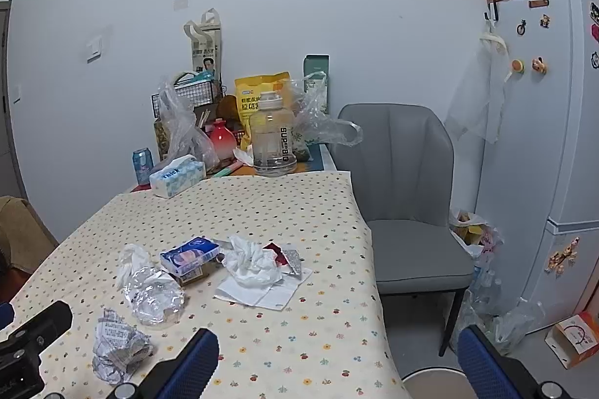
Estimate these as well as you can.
If this photo were rotated 90 degrees clockwise, would the tissue box at (182, 173) end up nearer the top or bottom?
A) top B) bottom

A)

Suppose the tissue box at (182, 173) moved straight down the image without any sideways drift. Would it end up in the left half of the frame?
A) yes B) no

A)

